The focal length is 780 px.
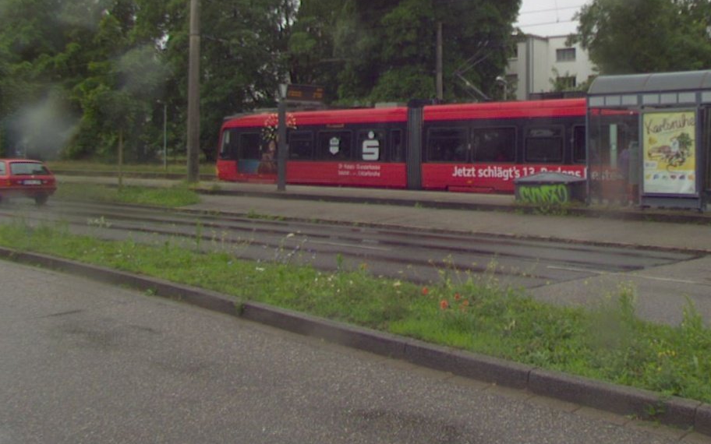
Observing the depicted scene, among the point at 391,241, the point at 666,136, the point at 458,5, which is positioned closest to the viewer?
the point at 391,241

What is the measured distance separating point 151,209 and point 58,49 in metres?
54.1

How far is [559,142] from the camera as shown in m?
26.9

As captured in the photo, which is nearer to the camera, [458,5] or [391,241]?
[391,241]

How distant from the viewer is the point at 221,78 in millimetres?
47821

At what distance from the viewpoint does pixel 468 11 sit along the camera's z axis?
42.6 metres

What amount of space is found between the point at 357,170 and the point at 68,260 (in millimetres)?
21494

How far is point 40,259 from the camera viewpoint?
10067 millimetres

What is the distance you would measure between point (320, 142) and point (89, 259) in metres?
23.1

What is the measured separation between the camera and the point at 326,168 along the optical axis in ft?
105

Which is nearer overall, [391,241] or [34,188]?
[391,241]

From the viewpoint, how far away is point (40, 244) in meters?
11.0

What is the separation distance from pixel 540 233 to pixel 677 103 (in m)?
4.27

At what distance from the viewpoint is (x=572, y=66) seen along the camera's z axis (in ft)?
252

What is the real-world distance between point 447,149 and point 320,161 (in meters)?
5.40

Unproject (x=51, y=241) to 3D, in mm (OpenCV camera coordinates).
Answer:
(-4180, 238, 11202)

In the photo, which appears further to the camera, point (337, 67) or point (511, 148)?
point (337, 67)

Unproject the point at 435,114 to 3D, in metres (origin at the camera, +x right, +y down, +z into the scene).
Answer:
(2.91, -3.79, 27.95)

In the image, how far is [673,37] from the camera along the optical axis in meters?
45.1

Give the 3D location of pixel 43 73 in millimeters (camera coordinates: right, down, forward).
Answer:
(-25771, -12025, 65523)

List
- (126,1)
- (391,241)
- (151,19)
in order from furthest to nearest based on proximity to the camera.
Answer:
(126,1), (151,19), (391,241)

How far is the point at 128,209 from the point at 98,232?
45.5 ft

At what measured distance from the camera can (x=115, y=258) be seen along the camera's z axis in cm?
984
